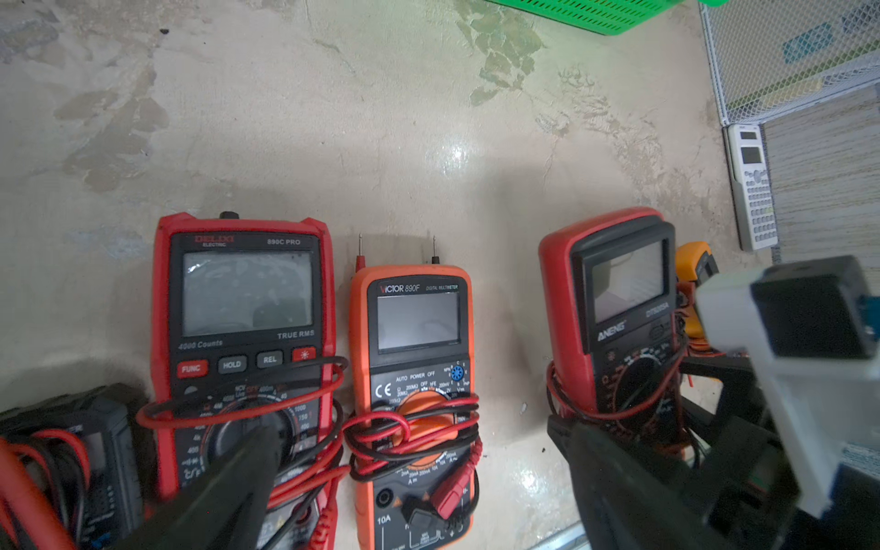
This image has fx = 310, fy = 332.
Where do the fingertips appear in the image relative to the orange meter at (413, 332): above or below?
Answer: below
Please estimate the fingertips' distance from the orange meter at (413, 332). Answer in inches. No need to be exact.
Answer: 4
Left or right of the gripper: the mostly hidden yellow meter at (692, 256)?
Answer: right
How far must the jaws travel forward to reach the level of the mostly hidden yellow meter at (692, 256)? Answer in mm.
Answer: 233
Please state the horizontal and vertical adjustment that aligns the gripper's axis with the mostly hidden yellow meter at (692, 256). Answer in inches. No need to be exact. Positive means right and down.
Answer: 11, 2
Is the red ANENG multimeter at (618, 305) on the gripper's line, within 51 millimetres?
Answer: no
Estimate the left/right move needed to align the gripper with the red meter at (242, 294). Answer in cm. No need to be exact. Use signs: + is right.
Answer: -9
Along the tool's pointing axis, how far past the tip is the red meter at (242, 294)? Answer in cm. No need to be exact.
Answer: 7
